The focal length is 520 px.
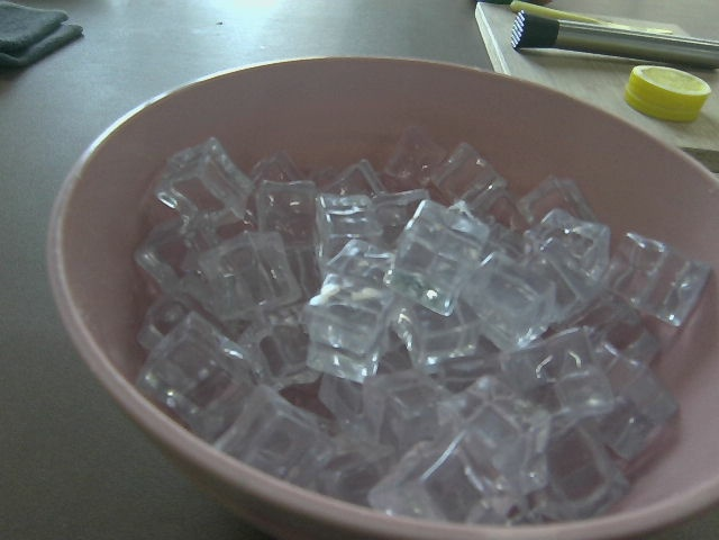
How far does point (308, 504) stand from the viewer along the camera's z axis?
3.27 inches

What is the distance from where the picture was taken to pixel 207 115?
0.640ft

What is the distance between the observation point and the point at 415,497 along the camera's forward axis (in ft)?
0.399

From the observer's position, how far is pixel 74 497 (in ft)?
0.574

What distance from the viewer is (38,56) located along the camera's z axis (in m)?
0.425

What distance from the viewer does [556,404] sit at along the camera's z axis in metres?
0.149

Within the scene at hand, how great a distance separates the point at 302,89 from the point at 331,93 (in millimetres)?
13

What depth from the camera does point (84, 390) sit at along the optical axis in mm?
205

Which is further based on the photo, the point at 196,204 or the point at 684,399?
the point at 196,204

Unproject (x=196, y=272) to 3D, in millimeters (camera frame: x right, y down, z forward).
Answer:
(-55, 0, 175)

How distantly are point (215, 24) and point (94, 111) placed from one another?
0.207 m

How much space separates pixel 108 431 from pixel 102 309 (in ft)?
0.248

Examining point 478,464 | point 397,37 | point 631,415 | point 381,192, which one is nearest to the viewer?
point 478,464

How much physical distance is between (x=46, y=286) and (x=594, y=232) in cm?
23.9

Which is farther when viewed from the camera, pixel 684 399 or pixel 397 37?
pixel 397 37

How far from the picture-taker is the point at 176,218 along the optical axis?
0.589ft

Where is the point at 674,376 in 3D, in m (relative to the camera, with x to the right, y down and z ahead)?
(0.098, 0.032, 0.163)

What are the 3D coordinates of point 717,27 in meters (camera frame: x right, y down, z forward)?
(0.470, -0.323, 0.681)

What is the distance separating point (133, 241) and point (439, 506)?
0.400 feet

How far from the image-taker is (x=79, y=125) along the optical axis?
0.354m

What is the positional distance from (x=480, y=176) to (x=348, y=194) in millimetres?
61

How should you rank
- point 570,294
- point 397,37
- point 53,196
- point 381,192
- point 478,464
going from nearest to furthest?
point 478,464 → point 570,294 → point 381,192 → point 53,196 → point 397,37

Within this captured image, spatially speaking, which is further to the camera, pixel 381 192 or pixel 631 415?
pixel 381 192
